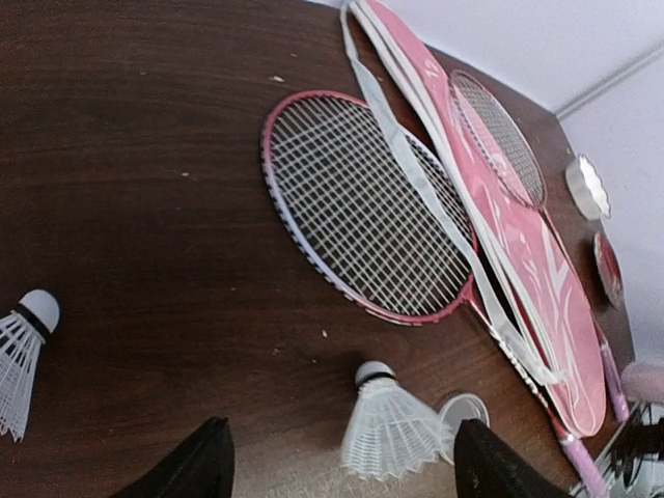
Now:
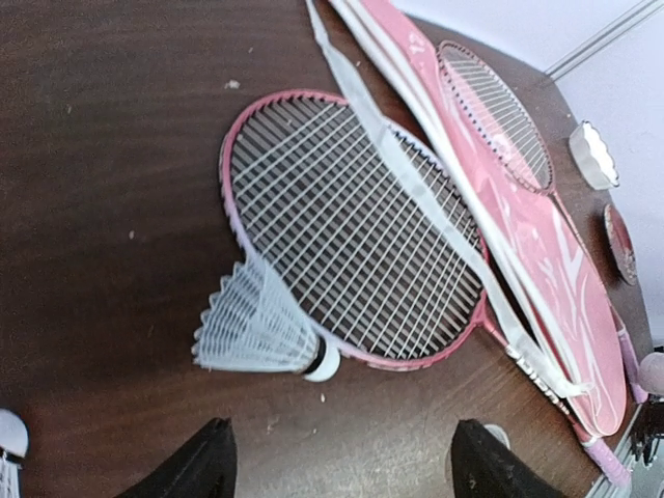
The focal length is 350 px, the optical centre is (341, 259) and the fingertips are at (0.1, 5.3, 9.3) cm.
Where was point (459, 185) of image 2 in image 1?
[456, 186]
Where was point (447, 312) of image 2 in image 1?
[438, 285]
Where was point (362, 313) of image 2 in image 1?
[365, 268]
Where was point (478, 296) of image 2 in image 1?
[467, 278]
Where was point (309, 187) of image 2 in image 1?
[332, 164]
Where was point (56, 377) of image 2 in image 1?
[99, 274]
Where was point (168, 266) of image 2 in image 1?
[211, 202]
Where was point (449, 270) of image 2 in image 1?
[442, 251]
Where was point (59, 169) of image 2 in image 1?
[130, 116]
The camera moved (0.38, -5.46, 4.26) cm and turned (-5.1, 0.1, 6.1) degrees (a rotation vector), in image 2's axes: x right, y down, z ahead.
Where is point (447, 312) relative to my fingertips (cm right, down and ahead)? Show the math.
Same point in image 1: (438, 285)
Lens distortion: small
Corrected for the turn = (438, 285) rotated by (5.1, -0.1, -6.1) degrees = (438, 243)
Disparity in y = 243 - 312 = -69 px
Pixels from centre = 243 - 259 = -16 px
Depth = (focal length · move down - pixels from centre · move ahead) / disparity = (350 · (-5.46) - (-16) · 4.26) / (-69) = (-1911 - (-68.16)) / (-69) = -1842.84 / (-69) = 26.7 cm
Right of the camera ≈ 8.5 cm
Down from the camera ≈ 4.2 cm
Offset = (right, down, depth) - fingertips = (8.5, 4.2, 26.7) - (0.1, 5.3, 9.3) = (8.4, -1.1, 17.4) cm
Would closing now pinch that exact spot? no
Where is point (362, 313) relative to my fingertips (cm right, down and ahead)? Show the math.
Same point in image 1: (365, 268)
Lens distortion: small
Corrected for the turn = (365, 268) rotated by (5.1, -0.1, -6.1) degrees = (364, 234)
Disparity in y = 234 - 313 = -79 px
Pixels from centre = 234 - 259 = -25 px
Depth = (focal length · move down - pixels from centre · move ahead) / disparity = (350 · (-5.46) - (-25) · 4.26) / (-79) = (-1911 - (-106.5)) / (-79) = -1804.5 / (-79) = 22.8 cm
Right of the camera = (x - centre x) · depth / focal length = (362 - 341) · 22.8 / 350 = 1.4 cm
Down from the camera = (y - centre y) · depth / focal length = (313 - 259) · 22.8 / 350 = 3.5 cm
Offset = (right, down, depth) - fingertips = (1.4, 3.5, 22.8) - (0.1, 5.3, 9.3) = (1.3, -1.8, 13.5) cm
Would closing now pinch that exact spot? no
